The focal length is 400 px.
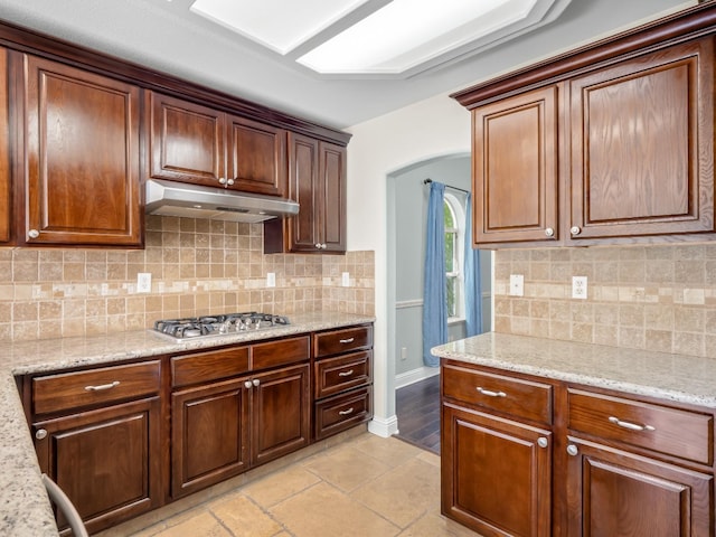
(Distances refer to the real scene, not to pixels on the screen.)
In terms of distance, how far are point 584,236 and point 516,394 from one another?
0.79m

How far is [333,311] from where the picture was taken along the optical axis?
11.7 feet

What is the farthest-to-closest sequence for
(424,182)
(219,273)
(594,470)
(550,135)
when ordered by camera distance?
(424,182) > (219,273) > (550,135) > (594,470)

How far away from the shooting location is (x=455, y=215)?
17.8 ft

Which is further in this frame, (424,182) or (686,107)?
(424,182)

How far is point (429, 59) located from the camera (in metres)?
2.28

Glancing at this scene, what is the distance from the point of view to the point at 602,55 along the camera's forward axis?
175 cm

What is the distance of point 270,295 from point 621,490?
2.54 meters

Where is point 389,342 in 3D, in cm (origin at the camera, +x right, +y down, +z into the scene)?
(26, 60, 322)

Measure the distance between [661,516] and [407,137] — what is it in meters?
2.56

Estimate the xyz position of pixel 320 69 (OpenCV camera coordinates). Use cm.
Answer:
(-23, -120, 242)

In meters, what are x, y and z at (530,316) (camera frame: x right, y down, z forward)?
(1.01, 0.28, 2.33)

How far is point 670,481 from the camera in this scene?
1.38m

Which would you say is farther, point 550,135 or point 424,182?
point 424,182

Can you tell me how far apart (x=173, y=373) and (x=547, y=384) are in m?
1.81

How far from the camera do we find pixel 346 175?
3453 millimetres

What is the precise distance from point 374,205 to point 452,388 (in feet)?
5.67

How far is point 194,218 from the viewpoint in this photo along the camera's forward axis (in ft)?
9.23

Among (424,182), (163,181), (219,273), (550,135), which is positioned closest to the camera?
(550,135)

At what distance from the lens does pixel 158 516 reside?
83.0 inches

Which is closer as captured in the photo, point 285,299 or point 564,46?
point 564,46

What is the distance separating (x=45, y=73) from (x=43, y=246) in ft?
2.79

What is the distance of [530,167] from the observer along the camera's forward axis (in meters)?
2.02
